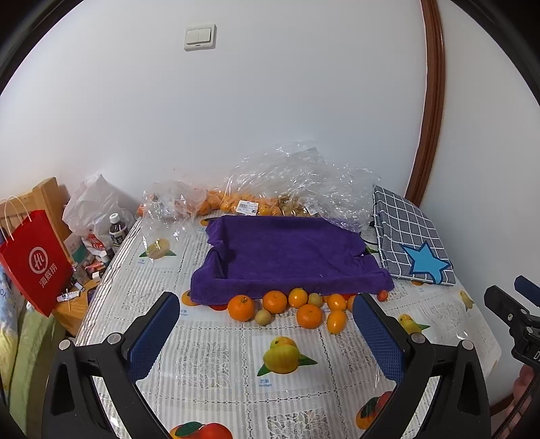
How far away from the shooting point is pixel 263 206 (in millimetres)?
554

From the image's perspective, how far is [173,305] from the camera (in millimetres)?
99

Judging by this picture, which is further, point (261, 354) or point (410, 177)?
point (410, 177)

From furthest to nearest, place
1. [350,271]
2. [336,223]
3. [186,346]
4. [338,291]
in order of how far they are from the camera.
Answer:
[336,223], [350,271], [338,291], [186,346]

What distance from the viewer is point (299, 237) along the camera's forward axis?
498 millimetres

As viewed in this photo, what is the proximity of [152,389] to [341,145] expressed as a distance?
29.72 inches

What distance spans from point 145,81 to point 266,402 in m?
0.793

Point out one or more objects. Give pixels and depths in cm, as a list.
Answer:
- table (219,355): 25.7 cm
- blue star (427,263): 41.2 cm

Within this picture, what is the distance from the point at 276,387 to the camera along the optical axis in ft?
0.729

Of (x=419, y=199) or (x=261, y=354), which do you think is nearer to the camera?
(x=261, y=354)

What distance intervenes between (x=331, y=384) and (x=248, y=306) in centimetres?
17.4

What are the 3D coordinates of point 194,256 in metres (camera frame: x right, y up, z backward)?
(-0.154, -0.048, -0.422)

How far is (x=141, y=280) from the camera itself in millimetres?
349

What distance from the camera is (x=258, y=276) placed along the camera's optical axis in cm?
38.7

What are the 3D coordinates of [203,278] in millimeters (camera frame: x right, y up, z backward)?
(-107, -75, -332)

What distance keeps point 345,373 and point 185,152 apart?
667 mm

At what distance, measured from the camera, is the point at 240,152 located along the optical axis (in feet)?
1.925

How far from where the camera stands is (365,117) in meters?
0.541
